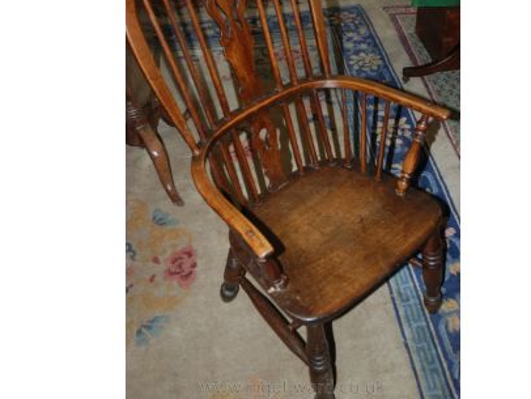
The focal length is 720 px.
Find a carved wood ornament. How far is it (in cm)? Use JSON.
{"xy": [234, 37], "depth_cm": 171.9}
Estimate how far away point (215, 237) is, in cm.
232.4
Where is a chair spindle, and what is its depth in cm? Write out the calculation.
Pixel: (412, 156)
Opposite edges: (398, 195), (425, 115)
Size in pixels = √((425 − 398)² + (195 − 115)²) = 84 px
Real size ≈ 20.1 cm
Distance = focal length × real size ÷ size in pixels = 720 × 20.1 ÷ 84 = 172.3 cm
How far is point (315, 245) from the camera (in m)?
1.72
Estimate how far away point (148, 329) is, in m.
2.07
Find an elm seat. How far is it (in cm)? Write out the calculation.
Pixel: (342, 236)
Opposite edges: (281, 263), (432, 196)
Size in pixels = √((432 − 281)² + (263 − 196)²) = 165 px
Real size ≈ 39.5 cm
Distance = focal length × real size ÷ size in pixels = 720 × 39.5 ÷ 165 = 172.4 cm
